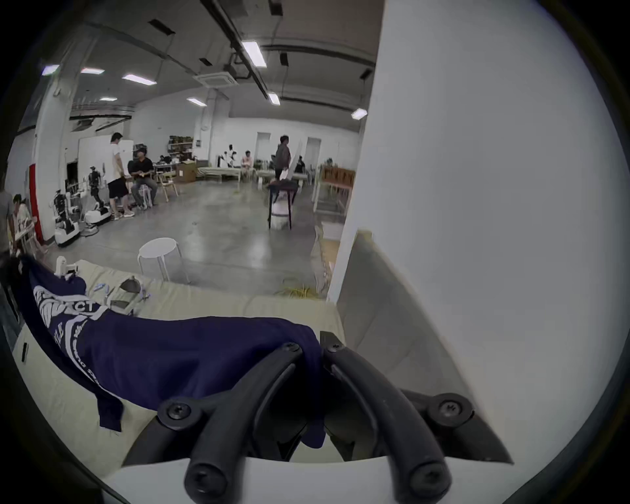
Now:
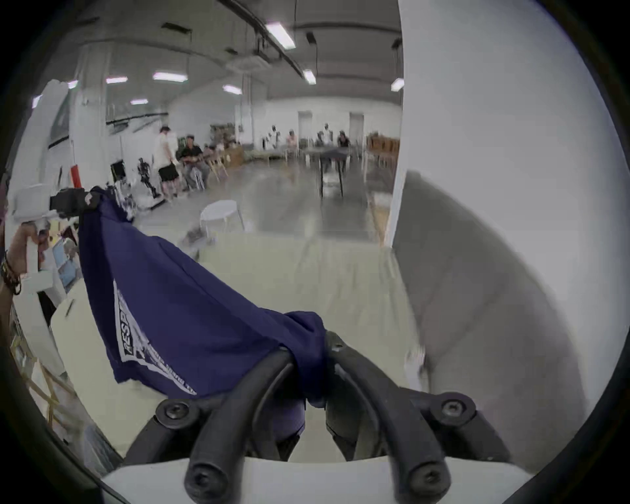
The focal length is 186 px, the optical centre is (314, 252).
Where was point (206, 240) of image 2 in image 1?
[140, 296]
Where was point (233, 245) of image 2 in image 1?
[168, 300]
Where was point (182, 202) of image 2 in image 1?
[128, 220]
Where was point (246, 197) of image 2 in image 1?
[193, 221]
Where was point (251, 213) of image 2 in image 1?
[196, 242]
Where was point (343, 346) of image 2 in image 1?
on the gripper
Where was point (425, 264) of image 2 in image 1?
[367, 349]
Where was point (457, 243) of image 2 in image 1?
[401, 350]
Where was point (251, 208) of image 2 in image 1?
[196, 235]
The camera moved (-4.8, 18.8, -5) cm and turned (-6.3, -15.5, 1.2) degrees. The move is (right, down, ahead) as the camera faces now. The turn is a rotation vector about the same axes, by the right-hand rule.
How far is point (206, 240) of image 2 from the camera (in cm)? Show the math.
Same point in image 1: (140, 296)
Lens distortion: too large to triangulate
Estimated depth ~ 85.9 cm
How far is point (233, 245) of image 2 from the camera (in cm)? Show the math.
Same point in image 1: (168, 300)
Lens distortion: too large to triangulate
Estimated depth ~ 89.6 cm
